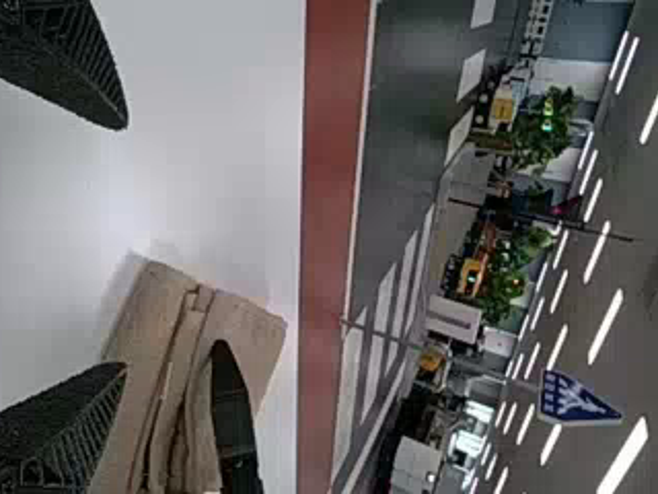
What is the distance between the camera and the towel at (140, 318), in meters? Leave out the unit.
0.319
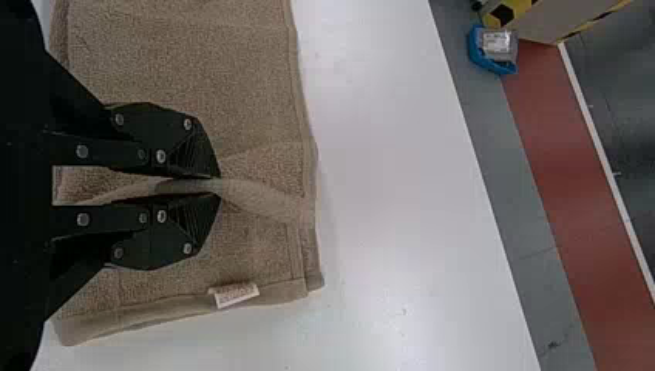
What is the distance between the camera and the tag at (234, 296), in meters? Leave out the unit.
0.221
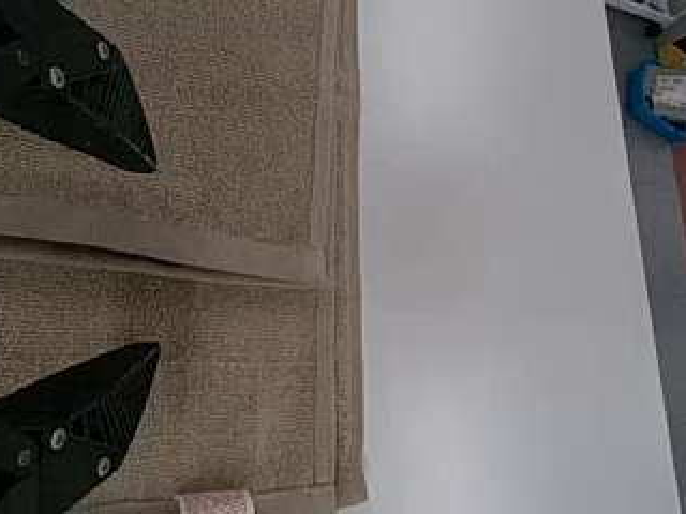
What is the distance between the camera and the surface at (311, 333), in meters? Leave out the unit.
0.224
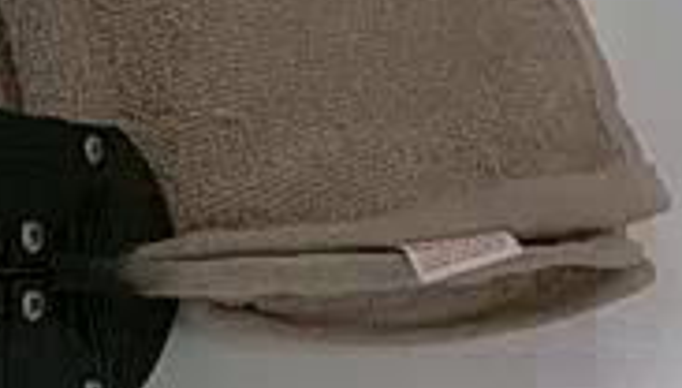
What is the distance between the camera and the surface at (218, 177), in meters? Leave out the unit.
0.216
